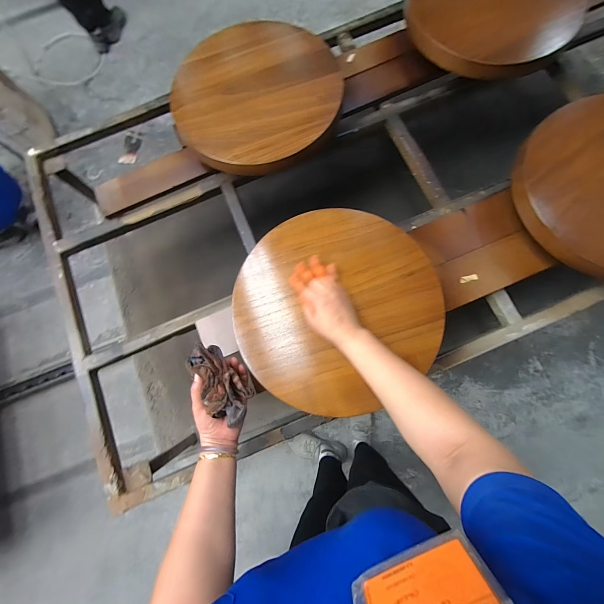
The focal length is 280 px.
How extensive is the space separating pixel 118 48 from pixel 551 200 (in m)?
2.458

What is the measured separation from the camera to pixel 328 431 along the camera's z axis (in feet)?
4.306

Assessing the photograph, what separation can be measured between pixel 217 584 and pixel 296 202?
1102mm

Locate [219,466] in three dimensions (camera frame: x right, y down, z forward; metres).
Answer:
(-0.132, 0.264, 0.443)

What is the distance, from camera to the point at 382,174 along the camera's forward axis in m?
1.039

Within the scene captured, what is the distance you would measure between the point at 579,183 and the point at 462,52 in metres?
0.399

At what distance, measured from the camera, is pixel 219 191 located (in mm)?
755

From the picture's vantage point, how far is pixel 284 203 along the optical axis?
113.3 centimetres

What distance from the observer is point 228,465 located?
45.9 cm

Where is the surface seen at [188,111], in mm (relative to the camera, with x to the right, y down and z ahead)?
(-269, -453, 658)

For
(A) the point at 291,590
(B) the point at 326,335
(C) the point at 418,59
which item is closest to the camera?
(A) the point at 291,590

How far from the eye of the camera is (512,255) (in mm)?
636

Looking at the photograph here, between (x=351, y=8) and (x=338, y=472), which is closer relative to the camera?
(x=338, y=472)

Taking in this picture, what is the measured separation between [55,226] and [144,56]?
1.683 metres

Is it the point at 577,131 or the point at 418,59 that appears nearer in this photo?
the point at 577,131

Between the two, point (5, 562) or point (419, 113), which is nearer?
point (419, 113)

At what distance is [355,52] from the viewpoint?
0.772 m

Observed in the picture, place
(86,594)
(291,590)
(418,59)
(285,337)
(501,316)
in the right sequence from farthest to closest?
1. (86,594)
2. (418,59)
3. (501,316)
4. (285,337)
5. (291,590)

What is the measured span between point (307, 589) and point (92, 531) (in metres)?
1.647

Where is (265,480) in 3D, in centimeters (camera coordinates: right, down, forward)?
(-16.7, 81.4, 126.1)

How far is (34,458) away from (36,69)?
2.209 meters

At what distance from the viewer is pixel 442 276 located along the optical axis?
2.130 feet

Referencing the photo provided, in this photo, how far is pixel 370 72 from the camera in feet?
2.561
